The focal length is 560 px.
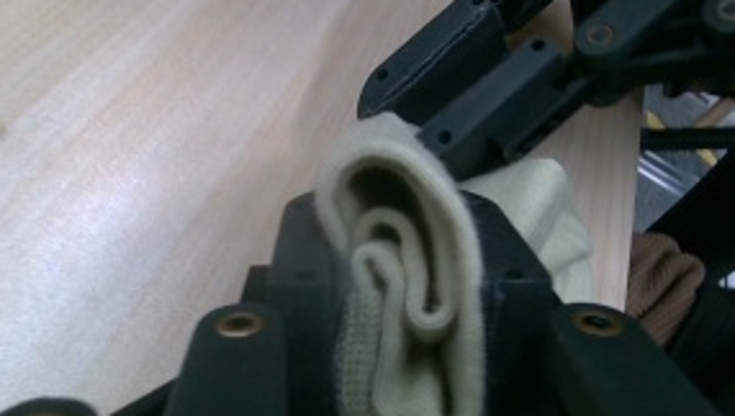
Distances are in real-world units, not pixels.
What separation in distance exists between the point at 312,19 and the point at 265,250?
7.3 cm

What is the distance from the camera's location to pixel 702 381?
0.220 meters

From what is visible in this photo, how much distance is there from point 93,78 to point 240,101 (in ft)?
0.107

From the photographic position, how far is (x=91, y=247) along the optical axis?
0.103 m

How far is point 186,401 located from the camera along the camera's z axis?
0.057m

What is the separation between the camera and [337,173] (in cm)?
8.6

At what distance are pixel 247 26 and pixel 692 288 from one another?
21.8 centimetres

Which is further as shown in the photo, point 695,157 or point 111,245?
point 695,157

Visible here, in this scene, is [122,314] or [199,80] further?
[199,80]

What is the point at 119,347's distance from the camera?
0.319 feet

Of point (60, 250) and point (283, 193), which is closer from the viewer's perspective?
point (60, 250)

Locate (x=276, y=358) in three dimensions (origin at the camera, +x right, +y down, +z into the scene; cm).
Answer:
(-1.1, 1.7, 6.4)

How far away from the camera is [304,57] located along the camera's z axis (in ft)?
0.484

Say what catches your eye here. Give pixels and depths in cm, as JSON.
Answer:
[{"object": "sock", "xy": [402, 278], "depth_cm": 8.3}]

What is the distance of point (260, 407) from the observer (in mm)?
57

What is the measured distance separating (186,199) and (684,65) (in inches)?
4.01

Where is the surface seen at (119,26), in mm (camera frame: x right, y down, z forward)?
(-59, -43, 128)

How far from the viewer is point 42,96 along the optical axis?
0.112m
